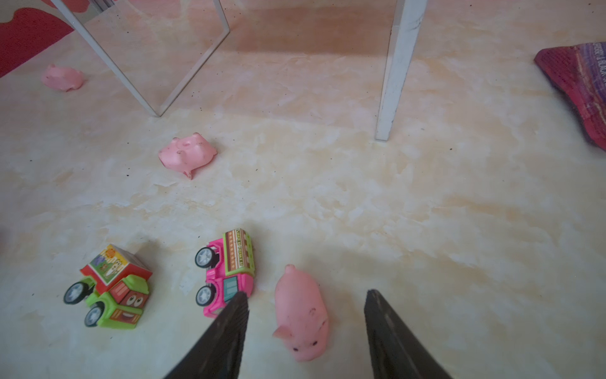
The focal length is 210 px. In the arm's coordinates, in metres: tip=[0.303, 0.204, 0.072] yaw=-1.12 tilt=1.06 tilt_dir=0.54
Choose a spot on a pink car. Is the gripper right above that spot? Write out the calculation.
Pink car: at (226, 272)
Going straight down, the gripper lands at: (314, 308)
Gap right in the image ~ -0.057 m
Gap up in the image ~ 0.020 m
Image right, in the arm's axes = (cos(yaw), sin(yaw)) = (cos(-1.12), sin(-1.12)) = (0.436, -0.900)
Image up, in the arm's axes = (-sin(yaw), cos(yaw)) = (0.900, 0.436)
Move = gap right * image right + gap up * image up = -0.057 * (0.436, -0.900) + 0.020 * (0.900, 0.436) = (-0.007, 0.060) m
Target = tip + move = (0.303, 0.204) + (-0.007, 0.060) = (0.296, 0.264) m
Distance to move = sqrt((-0.007)**2 + 0.060**2) = 0.060 m
Lined up (within 0.02 m)? 0.060 >= 0.02, so no
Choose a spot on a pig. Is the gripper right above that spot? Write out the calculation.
Pig: at (301, 315)
Going straight down, the gripper lands at: (314, 308)
Gap right in the image ~ -0.007 m
Gap up in the image ~ -0.003 m
Image right, in the arm's axes = (cos(yaw), sin(yaw)) = (cos(-1.12), sin(-1.12)) = (0.436, -0.900)
Image up, in the arm's axes = (-sin(yaw), cos(yaw)) = (0.900, 0.436)
Move = gap right * image right + gap up * image up = -0.007 * (0.436, -0.900) + (-0.003) * (0.900, 0.436) = (-0.006, 0.005) m
Target = tip + move = (0.303, 0.204) + (-0.006, 0.005) = (0.297, 0.209) m
Distance to move = sqrt((-0.006)**2 + 0.005**2) = 0.008 m
Lined up (within 0.02 m)? 0.008 < 0.02, so yes
